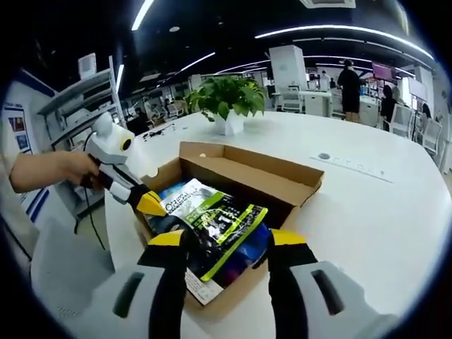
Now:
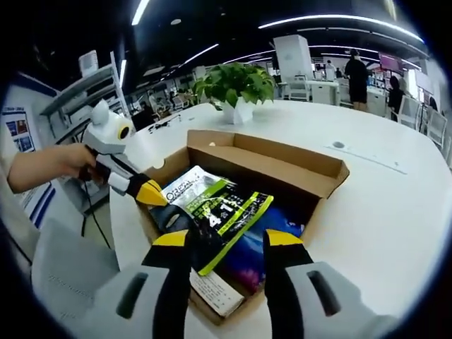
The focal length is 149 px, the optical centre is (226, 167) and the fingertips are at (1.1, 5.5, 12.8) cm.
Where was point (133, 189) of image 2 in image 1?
[134, 199]
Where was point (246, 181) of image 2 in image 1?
[229, 191]
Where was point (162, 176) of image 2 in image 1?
[156, 184]
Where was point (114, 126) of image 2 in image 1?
[117, 137]
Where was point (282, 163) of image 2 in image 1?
[265, 174]
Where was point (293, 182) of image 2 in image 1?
[269, 191]
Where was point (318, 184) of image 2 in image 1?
[295, 193]
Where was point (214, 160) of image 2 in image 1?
[203, 171]
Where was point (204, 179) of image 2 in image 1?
[202, 192]
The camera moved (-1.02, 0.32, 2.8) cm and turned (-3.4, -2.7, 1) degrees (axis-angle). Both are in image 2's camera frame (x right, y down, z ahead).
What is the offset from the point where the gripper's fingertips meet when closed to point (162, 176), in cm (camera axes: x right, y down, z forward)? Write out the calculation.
In image 1: (156, 184)
Lens distortion: small
Without the rotation = (156, 184) rotated by (3.4, 2.7, -1) degrees = (165, 176)
Disparity in x = 165 - 162 = 3 px, too small to triangulate
Estimated depth ≈ 30.1 cm
Right of the camera ≈ -13.7 cm
Down from the camera ≈ 2.0 cm
From the fingertips = (right, down, depth) - fingertips = (-13.7, 2.0, 30.1) - (1.1, 5.5, 12.8) = (-14.8, -3.5, 17.3) cm
Is that point where the fingertips would close? no
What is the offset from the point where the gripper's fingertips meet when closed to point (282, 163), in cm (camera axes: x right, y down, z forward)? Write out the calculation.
In image 1: (265, 174)
Lens distortion: small
Without the rotation = (265, 174) rotated by (3.4, 2.7, -1) degrees = (273, 164)
Disparity in x = 273 - 282 = -9 px, too small to triangulate
Estimated depth ≈ 29.5 cm
Right of the camera ≈ 11.8 cm
Down from the camera ≈ -0.7 cm
From the fingertips = (right, down, depth) - fingertips = (11.8, -0.7, 29.5) - (1.1, 5.5, 12.8) = (10.7, -6.2, 16.7) cm
Is that point where the fingertips would close? no
